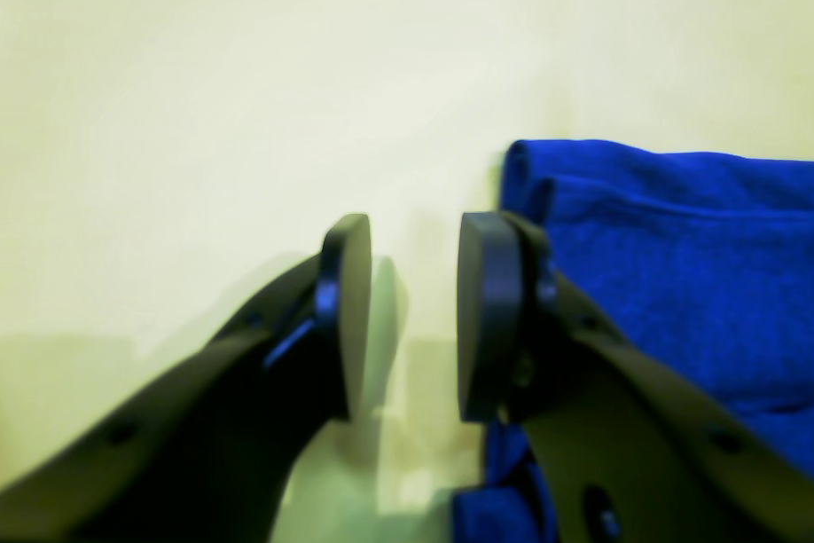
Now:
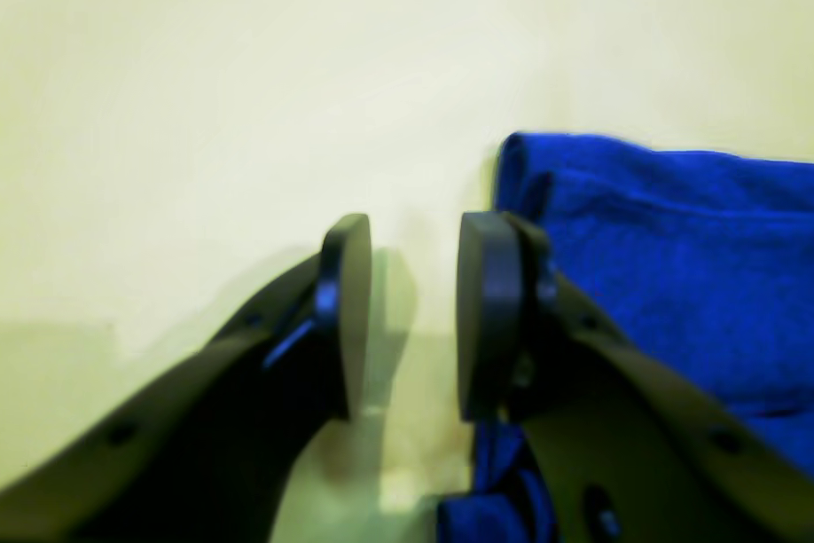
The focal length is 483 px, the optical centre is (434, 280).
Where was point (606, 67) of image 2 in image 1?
[606, 74]
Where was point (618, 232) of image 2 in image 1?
[619, 234]
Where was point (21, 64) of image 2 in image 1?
[52, 87]
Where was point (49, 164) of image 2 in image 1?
[79, 180]
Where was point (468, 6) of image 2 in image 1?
[471, 19]
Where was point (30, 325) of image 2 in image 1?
[64, 330]
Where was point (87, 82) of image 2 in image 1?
[112, 102]
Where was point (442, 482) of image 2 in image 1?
[456, 476]
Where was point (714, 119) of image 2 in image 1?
[715, 121]
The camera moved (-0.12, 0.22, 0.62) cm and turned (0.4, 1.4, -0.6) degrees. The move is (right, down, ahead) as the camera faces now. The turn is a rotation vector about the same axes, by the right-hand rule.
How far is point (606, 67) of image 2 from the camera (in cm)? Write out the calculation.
In image 1: (606, 74)
Lens distortion: small
Corrected for the turn = (606, 74) rotated by (-0.4, -1.4, 0.6) degrees = (594, 81)
Parallax in y = 81 - 67 = 14 px
Pixels from centre = 81 - 280 = -199 px
Depth = (focal length · move down - pixels from centre · move ahead) / parallax = (483 · 0.22 - (-199) · 0.62) / 14 = (106.26 - (-123.38)) / 14 = 229.64 / 14 = 16.4 cm
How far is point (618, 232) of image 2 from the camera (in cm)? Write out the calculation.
In image 1: (619, 234)
Lens distortion: small
Corrected for the turn = (619, 234) rotated by (-0.4, -1.4, 0.6) degrees = (606, 240)
Parallax in x = 606 - 618 = -12 px
Pixels from centre = 606 - 434 = 172 px
Depth = (focal length · move right - pixels from centre · move ahead) / parallax = (483 · (-0.12) - 172 · 0.62) / (-12) = (-57.96 - 106.64) / (-12) = -164.6 / (-12) = 13.7 cm
